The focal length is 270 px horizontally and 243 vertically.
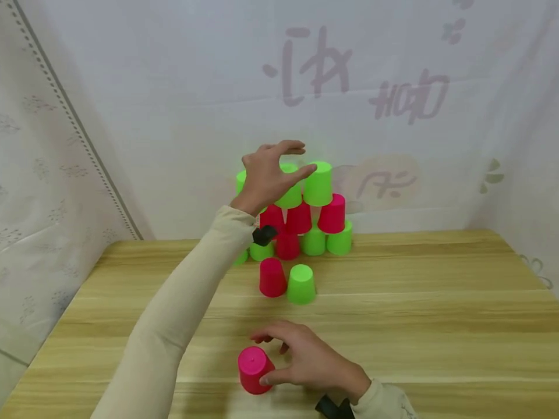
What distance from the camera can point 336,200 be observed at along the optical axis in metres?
0.571

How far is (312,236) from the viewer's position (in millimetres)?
631

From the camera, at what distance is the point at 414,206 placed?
66.4 centimetres

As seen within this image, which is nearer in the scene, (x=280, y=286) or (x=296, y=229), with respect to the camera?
(x=280, y=286)

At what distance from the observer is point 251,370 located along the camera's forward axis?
394mm

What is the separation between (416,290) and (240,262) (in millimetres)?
393

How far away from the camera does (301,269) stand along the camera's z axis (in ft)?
1.743

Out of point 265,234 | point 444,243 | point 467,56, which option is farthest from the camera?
point 444,243

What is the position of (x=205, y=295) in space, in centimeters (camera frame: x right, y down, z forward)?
(-9.0, 11.5, 32.4)

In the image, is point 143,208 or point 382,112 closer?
point 382,112

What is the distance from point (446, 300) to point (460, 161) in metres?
0.321

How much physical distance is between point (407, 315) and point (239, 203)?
423mm

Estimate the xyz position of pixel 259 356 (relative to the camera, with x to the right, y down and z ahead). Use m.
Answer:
(-0.029, 0.244, 0.406)

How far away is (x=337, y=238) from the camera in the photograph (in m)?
0.629

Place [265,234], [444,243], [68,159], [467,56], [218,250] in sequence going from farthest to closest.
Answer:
[444,243], [68,159], [467,56], [265,234], [218,250]

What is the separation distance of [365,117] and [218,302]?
19.34 inches

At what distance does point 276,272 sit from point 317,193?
195 millimetres

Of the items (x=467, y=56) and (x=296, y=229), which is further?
(x=296, y=229)

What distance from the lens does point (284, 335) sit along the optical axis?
0.388 m

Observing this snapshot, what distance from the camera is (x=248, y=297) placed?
0.565 meters

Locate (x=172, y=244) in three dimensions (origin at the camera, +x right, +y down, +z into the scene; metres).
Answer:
(-0.275, 0.098, 0.686)

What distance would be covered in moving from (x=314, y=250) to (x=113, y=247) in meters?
0.514

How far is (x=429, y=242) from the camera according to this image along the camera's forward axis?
0.675 m
